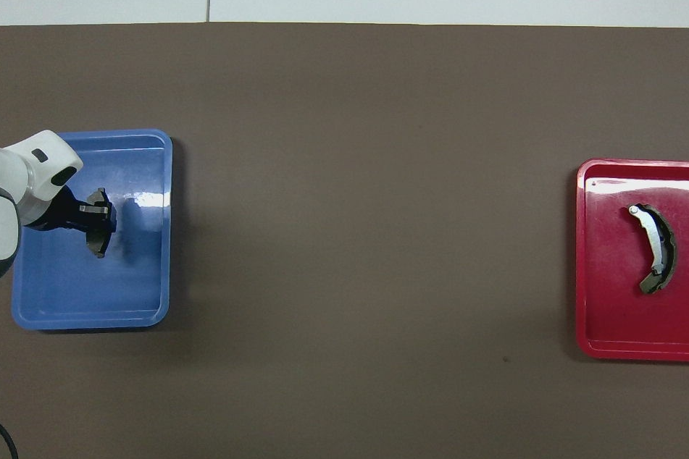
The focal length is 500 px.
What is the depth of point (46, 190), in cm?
61.6
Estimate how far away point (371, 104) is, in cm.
88.3
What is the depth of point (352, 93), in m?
0.883
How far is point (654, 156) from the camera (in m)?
0.875
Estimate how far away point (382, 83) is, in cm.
88.7
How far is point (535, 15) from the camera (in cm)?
90.5
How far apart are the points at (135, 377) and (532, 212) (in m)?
0.720
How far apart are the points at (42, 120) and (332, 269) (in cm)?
58.5
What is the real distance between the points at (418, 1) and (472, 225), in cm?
42.8
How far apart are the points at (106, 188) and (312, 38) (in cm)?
44.6
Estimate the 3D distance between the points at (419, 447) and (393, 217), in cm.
38.4
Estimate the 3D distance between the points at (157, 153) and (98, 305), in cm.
27.6
